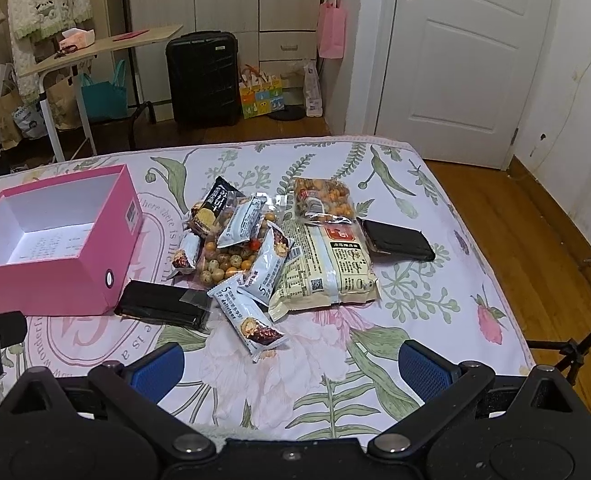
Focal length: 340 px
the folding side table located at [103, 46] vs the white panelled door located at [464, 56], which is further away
the white panelled door
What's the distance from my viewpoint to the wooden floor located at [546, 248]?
about 123 cm
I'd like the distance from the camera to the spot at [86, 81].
about 144 cm
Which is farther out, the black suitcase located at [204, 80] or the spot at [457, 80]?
the black suitcase located at [204, 80]
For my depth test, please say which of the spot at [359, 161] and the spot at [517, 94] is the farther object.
the spot at [517, 94]
